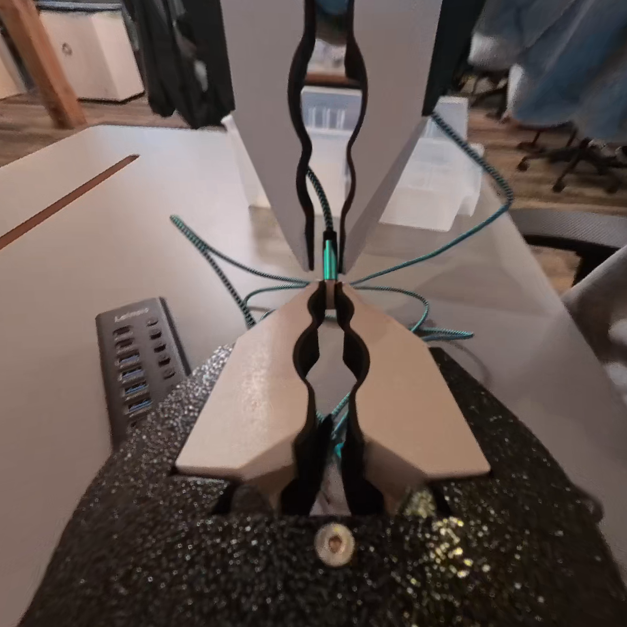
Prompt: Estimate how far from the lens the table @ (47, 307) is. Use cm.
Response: 30.1 centimeters

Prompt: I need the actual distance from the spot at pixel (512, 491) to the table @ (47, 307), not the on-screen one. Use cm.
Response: 36.5 centimeters

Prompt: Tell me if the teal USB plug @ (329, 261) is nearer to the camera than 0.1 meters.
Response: no

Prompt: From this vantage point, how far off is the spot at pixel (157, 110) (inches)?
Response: 72.9 inches

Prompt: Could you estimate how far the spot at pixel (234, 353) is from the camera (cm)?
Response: 9.4 centimeters

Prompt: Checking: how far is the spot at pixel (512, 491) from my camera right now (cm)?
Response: 5.8 centimeters

